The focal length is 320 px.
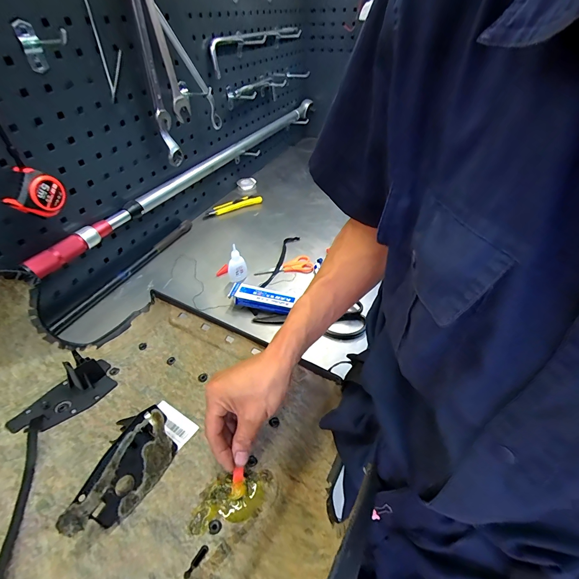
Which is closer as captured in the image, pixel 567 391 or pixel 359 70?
pixel 567 391

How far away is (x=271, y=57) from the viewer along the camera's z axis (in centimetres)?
100.1

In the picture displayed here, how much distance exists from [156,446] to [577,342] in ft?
1.260

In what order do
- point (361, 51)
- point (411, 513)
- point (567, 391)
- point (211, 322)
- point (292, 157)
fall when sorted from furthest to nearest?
point (292, 157) > point (211, 322) > point (411, 513) > point (361, 51) > point (567, 391)

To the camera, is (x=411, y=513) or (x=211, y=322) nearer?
(x=411, y=513)

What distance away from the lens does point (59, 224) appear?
0.543m

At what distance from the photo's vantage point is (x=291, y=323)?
0.373m

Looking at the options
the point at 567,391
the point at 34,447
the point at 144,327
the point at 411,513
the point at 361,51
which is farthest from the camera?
the point at 144,327

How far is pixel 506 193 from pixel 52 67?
600 millimetres

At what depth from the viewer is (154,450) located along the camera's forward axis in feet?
1.153

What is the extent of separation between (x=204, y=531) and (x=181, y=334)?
0.884ft

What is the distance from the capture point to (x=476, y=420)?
0.685 ft

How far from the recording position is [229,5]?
768 mm

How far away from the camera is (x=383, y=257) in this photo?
40.6 centimetres

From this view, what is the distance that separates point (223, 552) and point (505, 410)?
0.283 meters

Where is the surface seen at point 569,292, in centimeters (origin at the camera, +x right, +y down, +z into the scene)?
(14.3, 0.1, 16.1)

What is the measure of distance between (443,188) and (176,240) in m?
0.686

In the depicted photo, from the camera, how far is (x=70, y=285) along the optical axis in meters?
0.573

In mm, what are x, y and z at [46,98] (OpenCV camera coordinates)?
(-360, -283, 470)

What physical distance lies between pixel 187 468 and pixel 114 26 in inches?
27.51

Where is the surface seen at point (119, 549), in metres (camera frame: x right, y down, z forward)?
(-0.159, 0.242, 0.295)

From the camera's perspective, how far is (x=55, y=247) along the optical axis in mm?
515

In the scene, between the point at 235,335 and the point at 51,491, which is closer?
the point at 51,491
